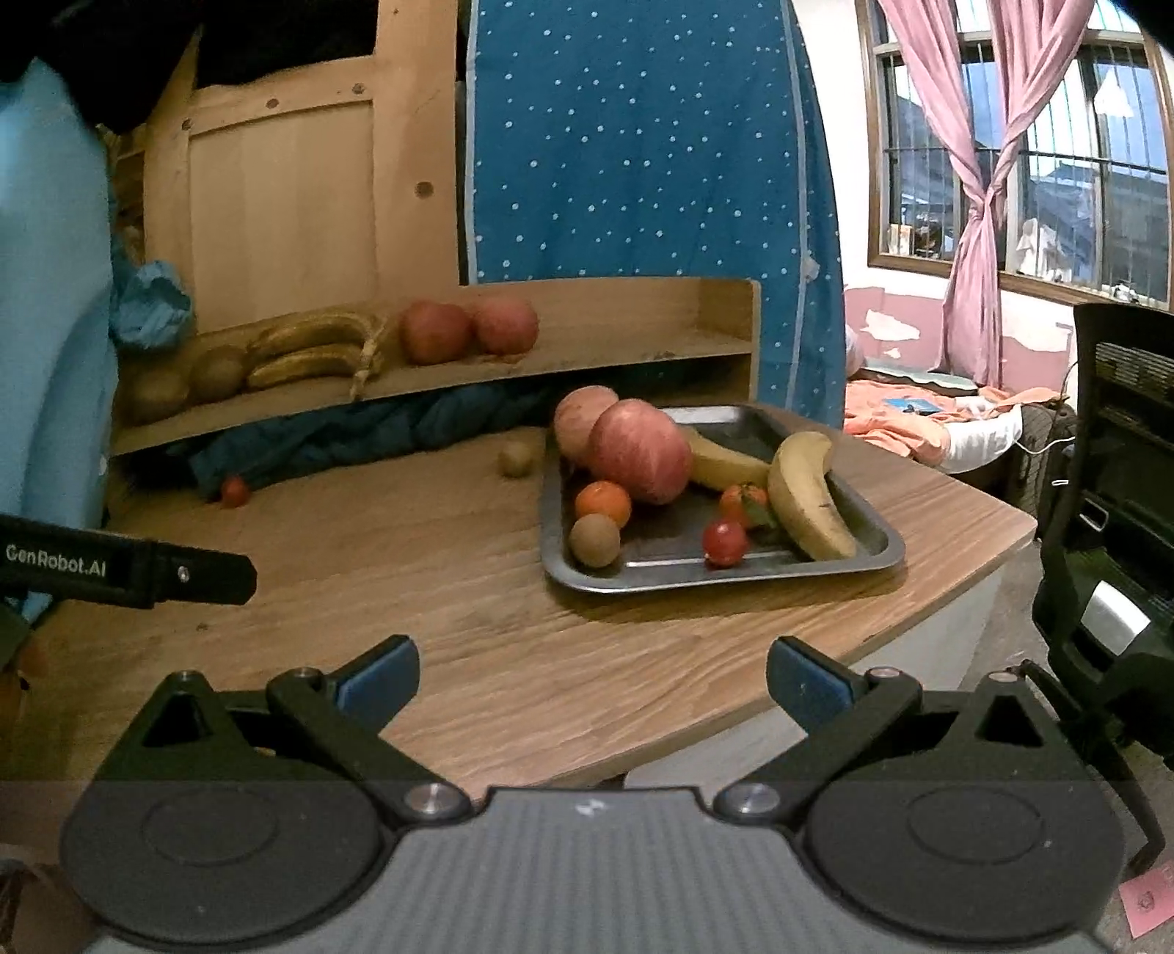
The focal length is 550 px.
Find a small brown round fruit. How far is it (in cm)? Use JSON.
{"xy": [593, 534], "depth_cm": 28.6}
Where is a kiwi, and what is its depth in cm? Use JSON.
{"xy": [218, 372], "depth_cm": 40.9}
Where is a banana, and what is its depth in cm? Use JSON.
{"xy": [797, 485], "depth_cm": 29.3}
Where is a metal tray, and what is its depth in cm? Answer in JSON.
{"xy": [662, 555], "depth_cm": 30.3}
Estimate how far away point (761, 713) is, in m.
0.205
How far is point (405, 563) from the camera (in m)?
0.298
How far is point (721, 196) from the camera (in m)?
0.585
